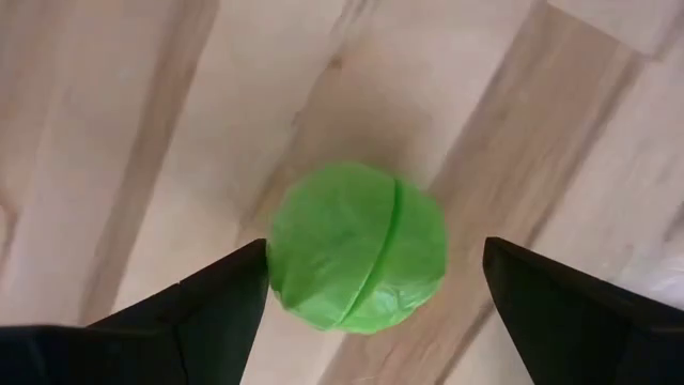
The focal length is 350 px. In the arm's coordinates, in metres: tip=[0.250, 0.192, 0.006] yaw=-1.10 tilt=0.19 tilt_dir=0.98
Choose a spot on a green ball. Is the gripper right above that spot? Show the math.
Green ball: pixel (358, 246)
Spot straight below the gripper: (382, 251)
Offset right in the picture ~ -0.006 m
Offset up in the picture ~ 0.008 m
Picture right, in the arm's axes = (cos(yaw), sin(yaw)) = (cos(-1.10), sin(-1.10)) = (0.454, -0.891)
Picture up, in the arm's axes = (-sin(yaw), cos(yaw)) = (0.891, 0.454)
Move = offset right * picture right + offset up * picture up = -0.006 * (0.454, -0.891) + 0.008 * (0.891, 0.454) = (0.004, 0.009) m
New position = tip + move = (0.250, 0.192) + (0.004, 0.009) = (0.254, 0.201) m
Distance to move = sqrt(0.004**2 + 0.009**2) = 0.010 m
Lined up (within 0.02 m)? 0.010 < 0.02, so yes
